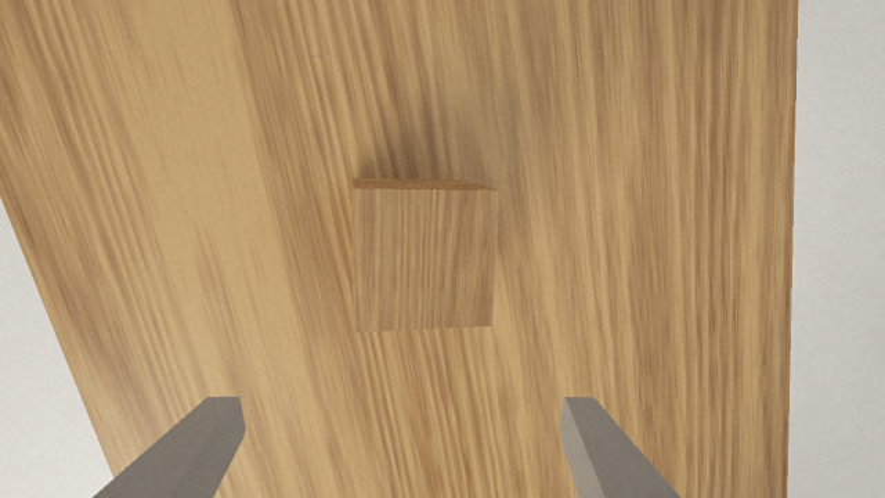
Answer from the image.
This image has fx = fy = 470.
Find: distance between gripper tips and the block.
(A) 8.0 cm
(B) 13.1 cm
Answer:
A
Nearer to the end effector: the spot at pixel (347, 190) or the spot at pixel (138, 401)?
(A) the spot at pixel (138, 401)
(B) the spot at pixel (347, 190)
Answer:
B
What forward advance puts the fingertips level with the spot at pixel (213, 267)?
(A) 11.3 cm
(B) 24.6 cm
Answer:
A
How much left-right adjustment before the fingers are lined up with the spot at pixel (213, 267)?
(A) 9.9 cm to the right
(B) 9.9 cm to the left
Answer:
B
